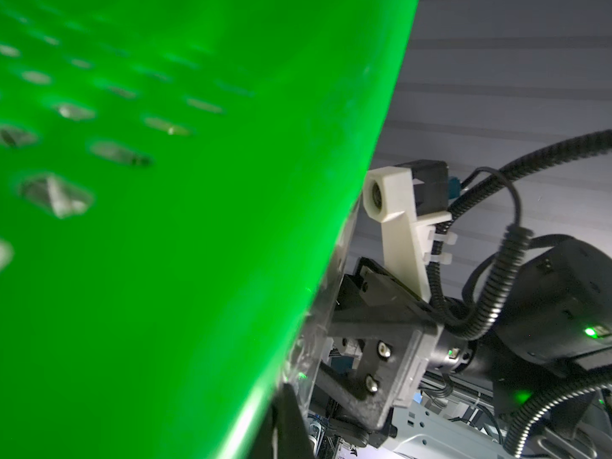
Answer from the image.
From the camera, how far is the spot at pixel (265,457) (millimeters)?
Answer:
About 63 millimeters.
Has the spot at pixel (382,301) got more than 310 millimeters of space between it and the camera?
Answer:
no
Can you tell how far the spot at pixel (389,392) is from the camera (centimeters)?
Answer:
Depth: 16.7 centimeters.
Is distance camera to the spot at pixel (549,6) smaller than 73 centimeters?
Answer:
yes
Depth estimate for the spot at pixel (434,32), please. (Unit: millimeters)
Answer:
I'd estimate 459 millimeters.
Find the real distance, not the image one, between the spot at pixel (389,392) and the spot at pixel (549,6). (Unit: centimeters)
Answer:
About 50.3 centimeters, straight-line.
